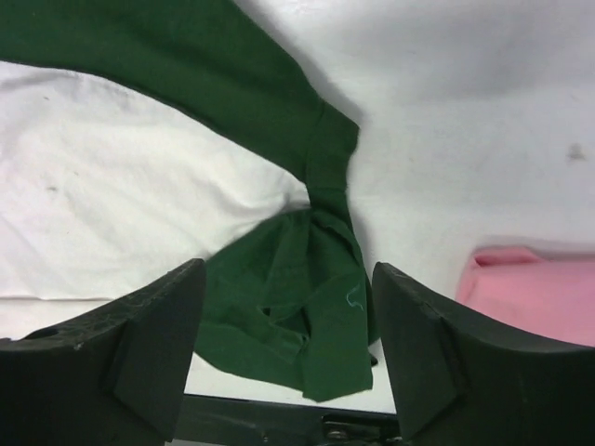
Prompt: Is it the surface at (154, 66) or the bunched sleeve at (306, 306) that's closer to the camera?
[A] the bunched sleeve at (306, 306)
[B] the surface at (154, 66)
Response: B

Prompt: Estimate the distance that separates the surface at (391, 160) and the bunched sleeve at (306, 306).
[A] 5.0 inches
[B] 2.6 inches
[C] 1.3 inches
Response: A

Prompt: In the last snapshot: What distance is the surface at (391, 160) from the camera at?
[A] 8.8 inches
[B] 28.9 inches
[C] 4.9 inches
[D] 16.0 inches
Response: A

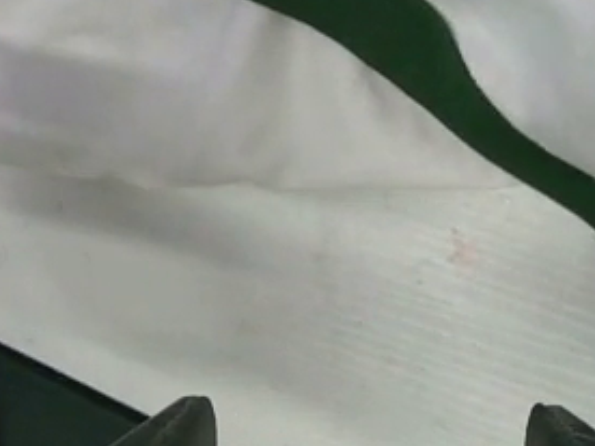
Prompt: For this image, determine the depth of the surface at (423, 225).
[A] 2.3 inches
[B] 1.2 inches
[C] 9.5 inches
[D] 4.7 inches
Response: C

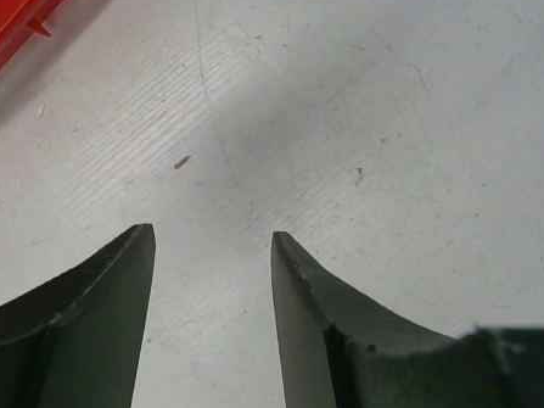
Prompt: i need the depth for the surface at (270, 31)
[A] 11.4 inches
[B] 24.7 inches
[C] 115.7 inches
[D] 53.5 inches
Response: A

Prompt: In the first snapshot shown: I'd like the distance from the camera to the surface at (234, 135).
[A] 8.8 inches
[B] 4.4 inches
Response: A

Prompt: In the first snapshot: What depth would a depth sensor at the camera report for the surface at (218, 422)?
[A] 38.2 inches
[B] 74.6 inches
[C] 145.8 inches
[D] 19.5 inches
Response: D

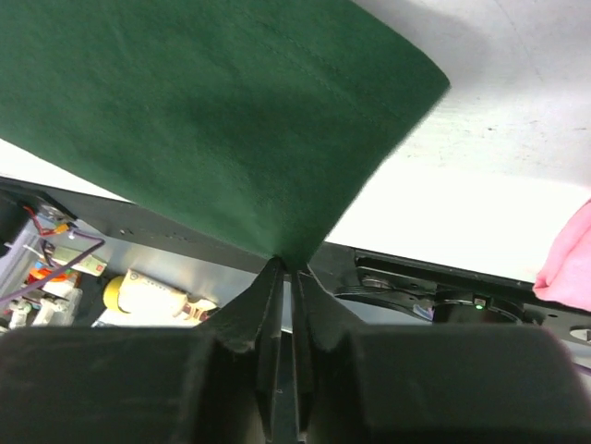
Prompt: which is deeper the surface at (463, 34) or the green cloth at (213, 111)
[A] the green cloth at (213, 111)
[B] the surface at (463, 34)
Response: A

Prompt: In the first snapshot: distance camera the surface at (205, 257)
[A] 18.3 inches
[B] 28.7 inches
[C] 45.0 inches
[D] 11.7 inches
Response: D

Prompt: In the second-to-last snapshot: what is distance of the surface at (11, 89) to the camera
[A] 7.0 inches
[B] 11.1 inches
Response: B

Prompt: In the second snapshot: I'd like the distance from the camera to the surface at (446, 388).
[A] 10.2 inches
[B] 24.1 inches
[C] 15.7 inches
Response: A

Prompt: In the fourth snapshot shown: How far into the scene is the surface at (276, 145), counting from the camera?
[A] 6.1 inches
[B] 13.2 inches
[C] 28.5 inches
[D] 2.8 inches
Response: A

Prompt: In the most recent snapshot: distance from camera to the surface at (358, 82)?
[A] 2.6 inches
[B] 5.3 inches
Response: B

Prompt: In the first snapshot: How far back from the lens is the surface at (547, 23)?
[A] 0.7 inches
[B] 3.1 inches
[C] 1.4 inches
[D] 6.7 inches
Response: D

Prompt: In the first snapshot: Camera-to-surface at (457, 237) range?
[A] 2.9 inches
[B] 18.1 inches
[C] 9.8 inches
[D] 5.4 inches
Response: C

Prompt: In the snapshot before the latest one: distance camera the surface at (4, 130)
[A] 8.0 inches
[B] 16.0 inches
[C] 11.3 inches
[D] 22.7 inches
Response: C

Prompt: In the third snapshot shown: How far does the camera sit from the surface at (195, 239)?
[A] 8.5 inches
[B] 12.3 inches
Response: B

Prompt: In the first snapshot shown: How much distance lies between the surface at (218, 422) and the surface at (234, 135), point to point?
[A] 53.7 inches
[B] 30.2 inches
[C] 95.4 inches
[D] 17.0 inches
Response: D

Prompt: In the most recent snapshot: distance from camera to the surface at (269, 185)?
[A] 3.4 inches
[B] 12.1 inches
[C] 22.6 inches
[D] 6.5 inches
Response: D

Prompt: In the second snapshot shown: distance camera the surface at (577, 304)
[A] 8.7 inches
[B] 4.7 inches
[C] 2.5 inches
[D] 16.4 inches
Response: A

